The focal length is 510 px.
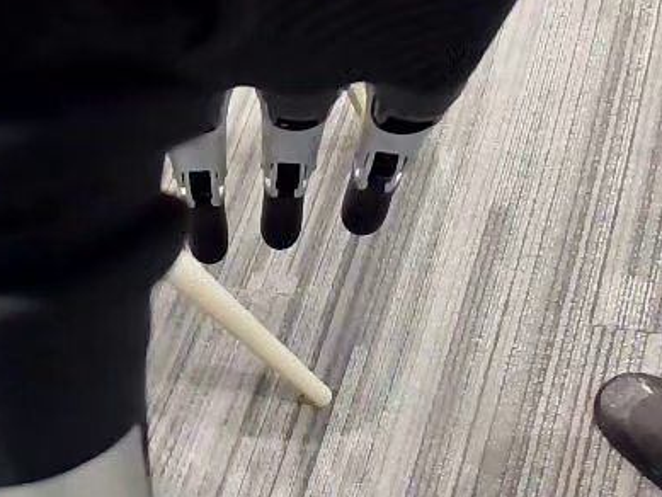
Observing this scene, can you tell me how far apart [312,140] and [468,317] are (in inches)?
17.61

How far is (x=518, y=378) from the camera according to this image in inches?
19.80

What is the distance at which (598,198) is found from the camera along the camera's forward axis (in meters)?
0.573

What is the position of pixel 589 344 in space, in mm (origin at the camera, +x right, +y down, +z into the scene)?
(236, 90, 498)

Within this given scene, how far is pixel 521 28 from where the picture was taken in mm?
743

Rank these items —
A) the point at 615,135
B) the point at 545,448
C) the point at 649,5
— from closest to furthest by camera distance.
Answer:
the point at 545,448
the point at 615,135
the point at 649,5

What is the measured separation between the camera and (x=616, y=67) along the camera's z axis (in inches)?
25.63

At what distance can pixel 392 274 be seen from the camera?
61.6cm

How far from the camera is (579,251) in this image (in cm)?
54.9

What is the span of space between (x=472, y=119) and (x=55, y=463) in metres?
0.702

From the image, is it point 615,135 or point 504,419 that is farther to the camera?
point 615,135

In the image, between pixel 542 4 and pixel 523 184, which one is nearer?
pixel 523 184

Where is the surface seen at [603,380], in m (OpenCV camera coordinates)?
(0.239, 0.119, 0.478)

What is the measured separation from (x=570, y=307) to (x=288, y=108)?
18.89 inches

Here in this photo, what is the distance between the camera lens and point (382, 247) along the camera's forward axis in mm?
643

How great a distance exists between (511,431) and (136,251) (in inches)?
19.59

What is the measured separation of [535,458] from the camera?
0.461 metres
